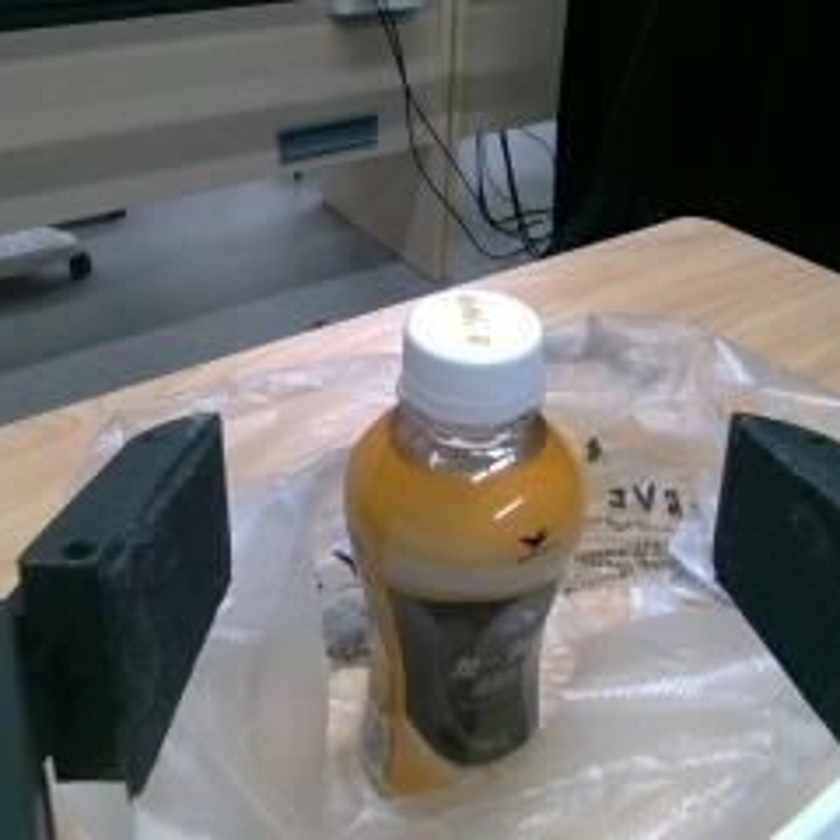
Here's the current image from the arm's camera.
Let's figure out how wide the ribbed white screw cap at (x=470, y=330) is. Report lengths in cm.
3 centimetres
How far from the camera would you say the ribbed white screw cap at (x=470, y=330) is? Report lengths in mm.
157 millimetres
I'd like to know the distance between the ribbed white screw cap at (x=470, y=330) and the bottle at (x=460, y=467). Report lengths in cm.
3 centimetres
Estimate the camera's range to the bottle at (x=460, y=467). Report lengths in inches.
6 inches
